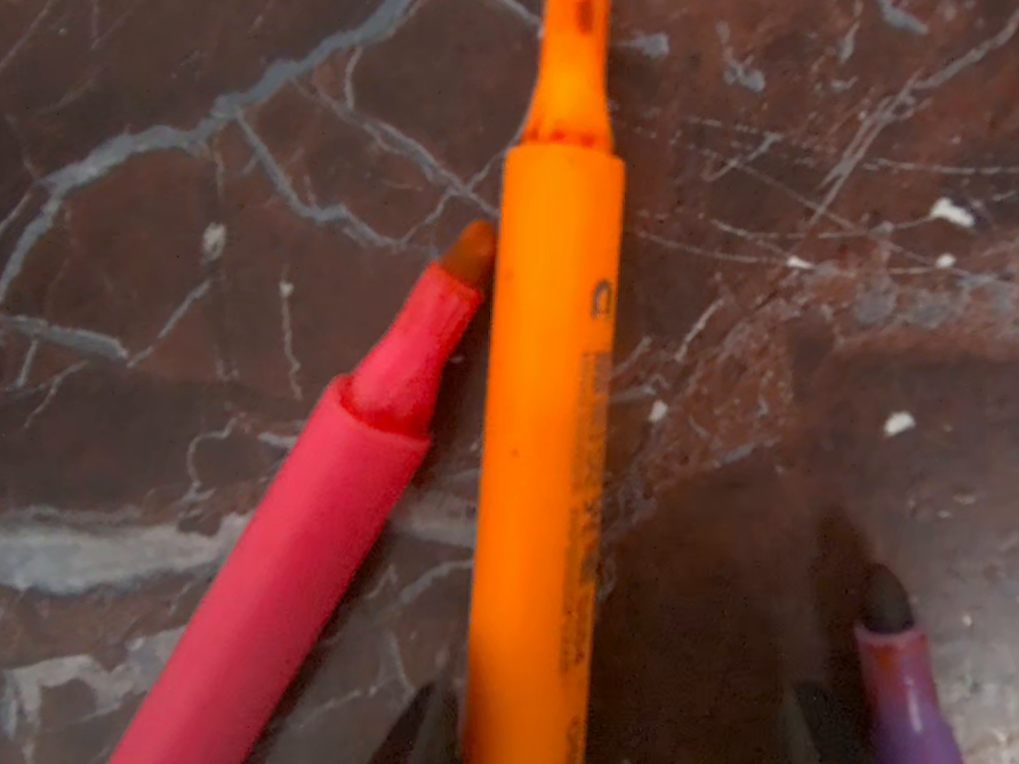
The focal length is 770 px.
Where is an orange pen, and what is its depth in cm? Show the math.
Pixel: (535, 568)
Edges: (483, 452), (604, 461)
Size in the image = sqrt((604 - 483)^2 + (461 - 452)^2) = 121 px
Real size: about 1.4 cm
Distance = focal length * real size / size in the image = 770 * 1.4 / 121 = 8.9 cm
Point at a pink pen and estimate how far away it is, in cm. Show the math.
Pixel: (275, 592)
Edges: (211, 585), (311, 644)
Size in the image = sqrt((311 - 211)^2 + (644 - 585)^2) = 116 px
Real size: about 1.5 cm
Distance = focal length * real size / size in the image = 770 * 1.5 / 116 = 10.0 cm
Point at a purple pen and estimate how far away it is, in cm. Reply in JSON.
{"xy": [915, 748], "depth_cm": 8.8}
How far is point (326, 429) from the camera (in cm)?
9.6
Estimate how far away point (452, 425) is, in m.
0.11
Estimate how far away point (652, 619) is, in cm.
10.3
